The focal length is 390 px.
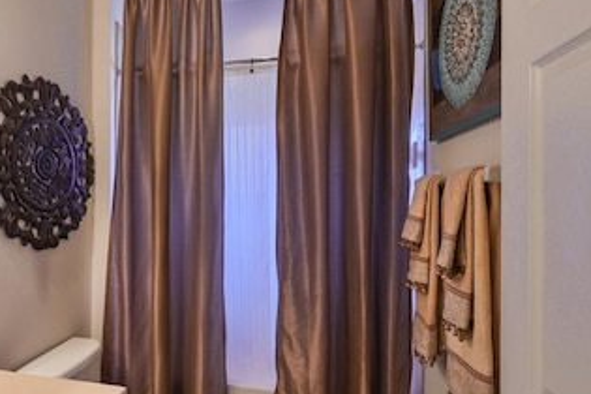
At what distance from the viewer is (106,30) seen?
1.76m

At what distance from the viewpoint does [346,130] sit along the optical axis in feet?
5.45

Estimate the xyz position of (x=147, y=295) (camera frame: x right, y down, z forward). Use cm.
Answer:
(-71, 45, 169)

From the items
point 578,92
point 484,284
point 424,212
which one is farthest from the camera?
point 424,212

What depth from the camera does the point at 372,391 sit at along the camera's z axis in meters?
1.67

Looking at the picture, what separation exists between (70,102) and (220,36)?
733 mm

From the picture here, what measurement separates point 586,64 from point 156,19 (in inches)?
64.2

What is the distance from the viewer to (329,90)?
5.45ft

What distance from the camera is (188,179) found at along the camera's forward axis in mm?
1672

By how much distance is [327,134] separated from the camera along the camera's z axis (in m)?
1.66

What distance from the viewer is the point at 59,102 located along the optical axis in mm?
1485

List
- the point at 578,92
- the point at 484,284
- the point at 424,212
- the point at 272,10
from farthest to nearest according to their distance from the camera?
the point at 272,10, the point at 424,212, the point at 484,284, the point at 578,92

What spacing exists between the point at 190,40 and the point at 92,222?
3.22 feet

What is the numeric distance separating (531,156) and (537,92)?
11 centimetres

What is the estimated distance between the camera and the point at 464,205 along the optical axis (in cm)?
113

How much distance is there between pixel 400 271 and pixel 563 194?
101cm

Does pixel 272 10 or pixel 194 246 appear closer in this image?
pixel 194 246

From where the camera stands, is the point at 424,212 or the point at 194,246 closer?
the point at 424,212

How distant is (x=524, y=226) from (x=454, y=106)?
63cm

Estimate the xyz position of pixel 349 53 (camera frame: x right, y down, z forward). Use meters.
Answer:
(0.19, -0.58, 1.64)

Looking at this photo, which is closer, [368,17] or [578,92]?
[578,92]

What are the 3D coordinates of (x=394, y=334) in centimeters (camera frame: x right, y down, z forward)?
(36, 54, 161)

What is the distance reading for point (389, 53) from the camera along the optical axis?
5.38ft
